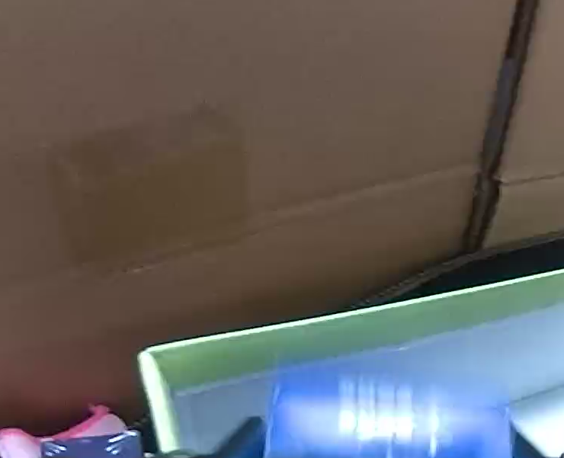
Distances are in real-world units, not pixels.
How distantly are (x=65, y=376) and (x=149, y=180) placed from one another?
0.296 feet

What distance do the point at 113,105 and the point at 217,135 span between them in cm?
3.9

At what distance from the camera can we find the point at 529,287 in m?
0.193

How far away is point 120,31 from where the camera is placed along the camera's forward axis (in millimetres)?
160

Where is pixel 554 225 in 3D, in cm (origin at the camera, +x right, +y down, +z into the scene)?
(16.6, -0.5, 32.1)

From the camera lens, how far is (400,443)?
0.375 feet

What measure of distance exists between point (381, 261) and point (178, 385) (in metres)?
0.133

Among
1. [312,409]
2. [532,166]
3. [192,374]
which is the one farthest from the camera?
[532,166]

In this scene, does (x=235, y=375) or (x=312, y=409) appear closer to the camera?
(x=312, y=409)

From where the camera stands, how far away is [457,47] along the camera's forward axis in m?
0.220

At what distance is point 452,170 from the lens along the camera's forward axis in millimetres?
259

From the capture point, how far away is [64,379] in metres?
0.219

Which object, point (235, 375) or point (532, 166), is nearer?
point (235, 375)

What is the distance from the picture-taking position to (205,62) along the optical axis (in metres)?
0.179

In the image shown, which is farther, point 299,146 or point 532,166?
point 532,166

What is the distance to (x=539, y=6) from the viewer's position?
8.76 inches

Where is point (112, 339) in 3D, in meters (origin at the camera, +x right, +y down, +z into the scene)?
(-0.070, 0.043, 0.220)

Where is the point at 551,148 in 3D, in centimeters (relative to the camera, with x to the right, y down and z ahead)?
(14.2, -4.6, 28.0)

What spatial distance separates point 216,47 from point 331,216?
9.4 cm

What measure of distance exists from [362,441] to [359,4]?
0.483 ft

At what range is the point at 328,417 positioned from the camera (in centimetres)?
12.1

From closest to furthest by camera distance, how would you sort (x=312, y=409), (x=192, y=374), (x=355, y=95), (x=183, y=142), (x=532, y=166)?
(x=312, y=409)
(x=192, y=374)
(x=183, y=142)
(x=355, y=95)
(x=532, y=166)

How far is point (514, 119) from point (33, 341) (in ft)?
0.768
